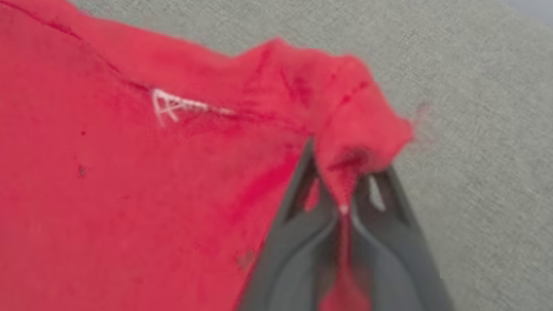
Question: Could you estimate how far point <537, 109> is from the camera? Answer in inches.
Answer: About 12.0 inches.

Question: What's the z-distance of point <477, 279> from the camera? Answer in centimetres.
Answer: About 25.7 centimetres.

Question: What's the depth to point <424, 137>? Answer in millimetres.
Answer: About 285 millimetres.

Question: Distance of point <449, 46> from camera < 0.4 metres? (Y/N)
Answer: Y.

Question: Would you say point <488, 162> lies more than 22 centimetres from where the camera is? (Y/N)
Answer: Y.

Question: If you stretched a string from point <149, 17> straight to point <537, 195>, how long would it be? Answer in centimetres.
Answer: About 26.7 centimetres.

